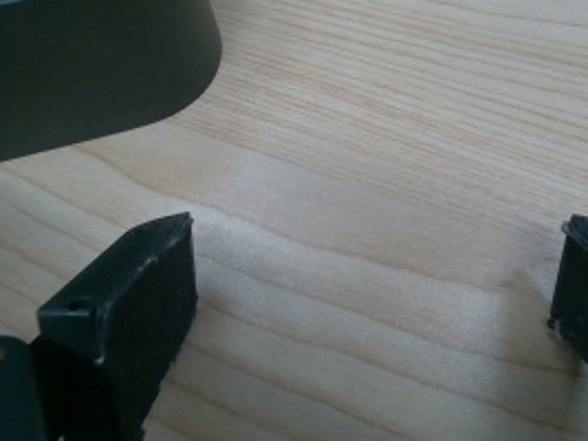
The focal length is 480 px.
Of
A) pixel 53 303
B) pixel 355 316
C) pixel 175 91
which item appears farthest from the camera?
pixel 175 91

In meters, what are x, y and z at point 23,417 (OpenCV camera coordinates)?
(-0.028, 0.020, 0.051)

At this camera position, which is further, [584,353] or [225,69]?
[225,69]

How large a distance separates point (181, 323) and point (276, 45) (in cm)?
8.6

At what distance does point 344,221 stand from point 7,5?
79 mm

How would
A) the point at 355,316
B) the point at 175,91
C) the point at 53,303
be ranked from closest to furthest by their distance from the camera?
1. the point at 53,303
2. the point at 355,316
3. the point at 175,91

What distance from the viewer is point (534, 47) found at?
134 millimetres

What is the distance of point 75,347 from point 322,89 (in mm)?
93

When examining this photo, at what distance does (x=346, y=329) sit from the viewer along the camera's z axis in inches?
3.93

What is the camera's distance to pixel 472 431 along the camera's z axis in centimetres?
8.9

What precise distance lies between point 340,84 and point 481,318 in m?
0.07

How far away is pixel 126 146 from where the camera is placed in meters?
0.13

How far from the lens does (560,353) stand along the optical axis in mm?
94

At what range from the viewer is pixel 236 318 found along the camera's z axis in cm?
10.3

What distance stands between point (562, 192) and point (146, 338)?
3.86 inches

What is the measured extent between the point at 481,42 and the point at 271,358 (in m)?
0.11

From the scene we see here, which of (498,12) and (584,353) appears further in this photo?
(498,12)

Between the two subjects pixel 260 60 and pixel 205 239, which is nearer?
pixel 205 239

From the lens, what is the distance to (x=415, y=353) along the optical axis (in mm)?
97

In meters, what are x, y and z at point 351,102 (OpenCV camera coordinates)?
(0.016, -0.032, 0.129)

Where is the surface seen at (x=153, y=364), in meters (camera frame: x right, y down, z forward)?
(-0.022, 0.023, 0.076)

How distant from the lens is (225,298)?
10.5 centimetres

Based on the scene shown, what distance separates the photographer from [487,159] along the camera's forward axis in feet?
0.39
